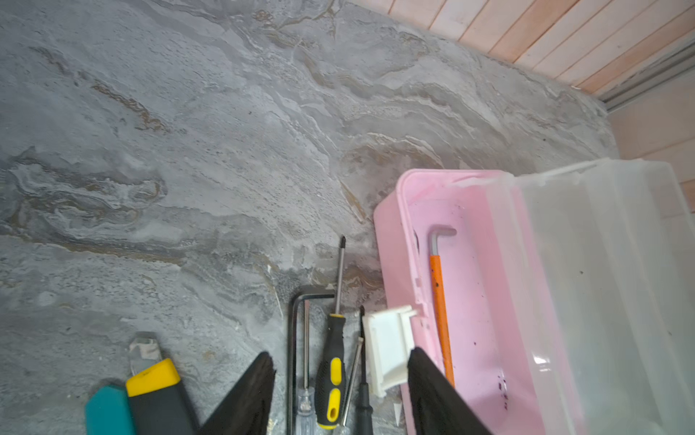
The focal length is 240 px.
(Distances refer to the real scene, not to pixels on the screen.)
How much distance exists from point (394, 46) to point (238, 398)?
1.379 ft

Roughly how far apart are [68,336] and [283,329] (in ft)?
0.515

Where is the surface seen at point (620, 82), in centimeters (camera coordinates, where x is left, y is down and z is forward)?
(-60.9, -28.9, 52.8)

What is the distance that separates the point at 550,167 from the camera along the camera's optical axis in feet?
1.350

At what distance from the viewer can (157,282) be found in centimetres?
20.4

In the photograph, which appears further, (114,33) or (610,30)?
(610,30)

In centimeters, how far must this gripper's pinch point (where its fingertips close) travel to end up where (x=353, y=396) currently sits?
17.5

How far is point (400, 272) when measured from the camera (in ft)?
0.733

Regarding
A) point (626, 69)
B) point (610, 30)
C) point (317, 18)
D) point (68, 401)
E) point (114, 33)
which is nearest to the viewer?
point (68, 401)

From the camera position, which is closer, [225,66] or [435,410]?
[435,410]

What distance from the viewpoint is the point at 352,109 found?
0.307 meters

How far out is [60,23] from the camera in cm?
22.4

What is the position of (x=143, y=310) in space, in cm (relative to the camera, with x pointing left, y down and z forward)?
(16.0, 6.5, 19.7)

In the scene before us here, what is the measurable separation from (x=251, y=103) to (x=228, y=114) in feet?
0.089

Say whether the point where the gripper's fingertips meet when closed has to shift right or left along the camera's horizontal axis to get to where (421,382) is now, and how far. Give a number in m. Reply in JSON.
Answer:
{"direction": "right", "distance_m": 0.027}

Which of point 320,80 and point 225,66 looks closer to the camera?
point 225,66

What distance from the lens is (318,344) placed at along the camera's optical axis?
235 millimetres

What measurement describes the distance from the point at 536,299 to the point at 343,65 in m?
0.320

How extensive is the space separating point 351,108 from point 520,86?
350 millimetres

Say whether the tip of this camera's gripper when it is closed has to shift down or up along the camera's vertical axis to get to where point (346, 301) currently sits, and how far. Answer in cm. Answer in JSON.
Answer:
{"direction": "down", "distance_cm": 2.3}

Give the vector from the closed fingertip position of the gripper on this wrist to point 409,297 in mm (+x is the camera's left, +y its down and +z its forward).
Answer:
(-60, 8, 116)

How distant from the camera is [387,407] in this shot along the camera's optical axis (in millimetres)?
242

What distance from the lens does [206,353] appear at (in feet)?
0.672

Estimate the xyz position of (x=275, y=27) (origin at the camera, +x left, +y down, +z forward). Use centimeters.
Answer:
(7.9, -22.5, 29.7)

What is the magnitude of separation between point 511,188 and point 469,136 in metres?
0.175

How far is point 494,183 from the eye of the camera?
230 millimetres

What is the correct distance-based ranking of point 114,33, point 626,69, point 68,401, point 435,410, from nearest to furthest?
point 435,410, point 68,401, point 114,33, point 626,69
